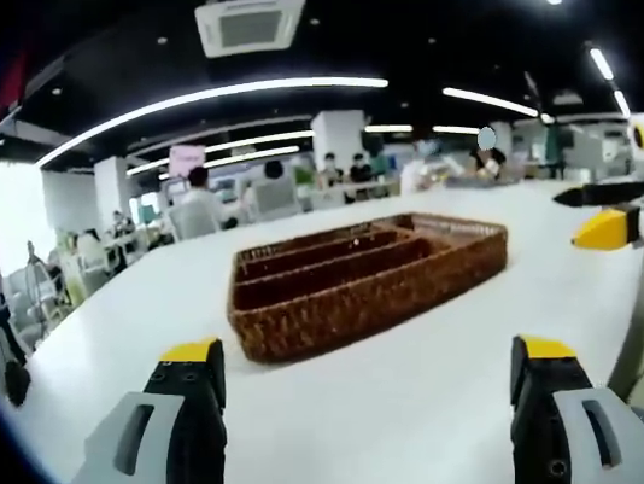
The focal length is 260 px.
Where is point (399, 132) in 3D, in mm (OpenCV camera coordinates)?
(1343, -1952, 4091)

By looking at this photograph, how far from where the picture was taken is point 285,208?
2459 mm

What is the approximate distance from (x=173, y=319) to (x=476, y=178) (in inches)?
56.79

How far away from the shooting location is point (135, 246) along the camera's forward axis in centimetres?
276.2

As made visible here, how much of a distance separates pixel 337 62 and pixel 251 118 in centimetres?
189.3

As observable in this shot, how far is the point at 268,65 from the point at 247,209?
5.894 ft

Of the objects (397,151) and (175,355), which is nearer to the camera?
(175,355)

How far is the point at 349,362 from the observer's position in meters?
0.188

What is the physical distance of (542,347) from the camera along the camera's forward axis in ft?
0.221

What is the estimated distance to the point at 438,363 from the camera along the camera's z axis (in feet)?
0.526

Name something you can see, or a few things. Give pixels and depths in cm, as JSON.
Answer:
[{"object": "wicker basket", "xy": [368, 281], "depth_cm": 21.7}, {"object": "white table", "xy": [428, 395], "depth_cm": 13.5}]

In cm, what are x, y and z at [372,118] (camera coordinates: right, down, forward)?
(83.2, -215.6, 405.4)

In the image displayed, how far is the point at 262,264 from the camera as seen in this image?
35.3 centimetres

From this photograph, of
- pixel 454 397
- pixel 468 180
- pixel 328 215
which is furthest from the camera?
pixel 468 180

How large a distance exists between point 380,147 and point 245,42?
7.989ft

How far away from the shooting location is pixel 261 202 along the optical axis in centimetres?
236.1

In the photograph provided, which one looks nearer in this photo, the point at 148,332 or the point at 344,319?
the point at 344,319

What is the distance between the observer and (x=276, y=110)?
3.979 m
